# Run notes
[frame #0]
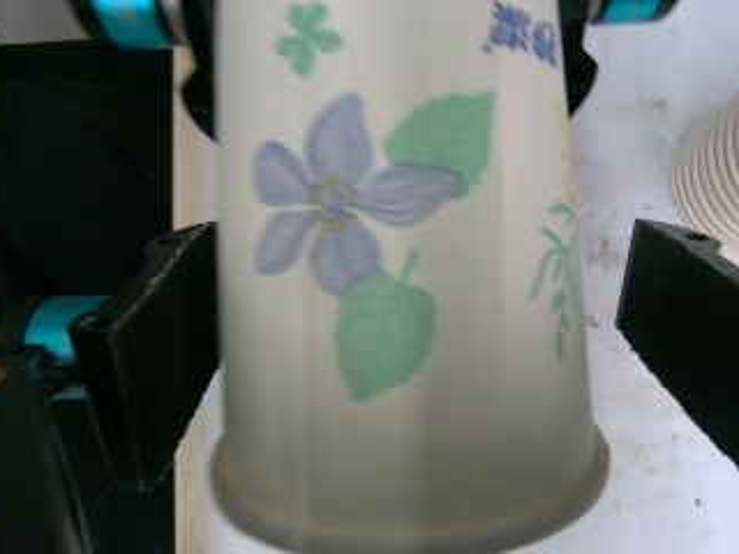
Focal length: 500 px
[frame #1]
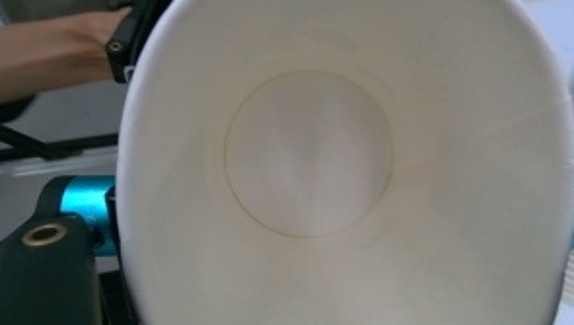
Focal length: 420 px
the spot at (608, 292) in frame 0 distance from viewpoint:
20.8 centimetres
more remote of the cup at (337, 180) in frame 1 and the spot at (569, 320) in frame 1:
the spot at (569, 320) in frame 1
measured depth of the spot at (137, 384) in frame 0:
6.9 centimetres
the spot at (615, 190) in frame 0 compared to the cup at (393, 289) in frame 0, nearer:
the cup at (393, 289) in frame 0
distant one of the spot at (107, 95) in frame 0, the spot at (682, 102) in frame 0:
the spot at (107, 95) in frame 0
